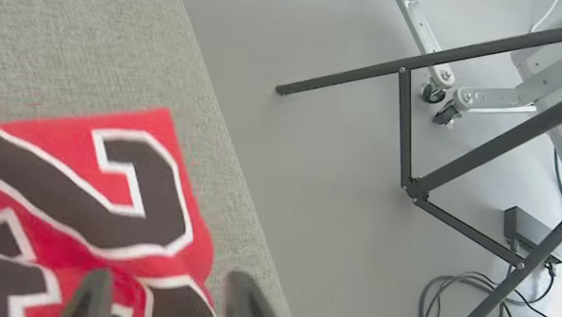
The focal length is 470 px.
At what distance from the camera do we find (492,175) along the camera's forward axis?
3.674 ft

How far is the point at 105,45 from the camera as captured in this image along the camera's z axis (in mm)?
241

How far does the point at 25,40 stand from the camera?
0.212 meters

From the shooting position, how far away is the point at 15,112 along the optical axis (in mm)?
189

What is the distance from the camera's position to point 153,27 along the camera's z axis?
0.897 ft

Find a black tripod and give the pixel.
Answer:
[550,110]

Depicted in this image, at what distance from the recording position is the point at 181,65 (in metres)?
0.269

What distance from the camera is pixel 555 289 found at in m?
1.168
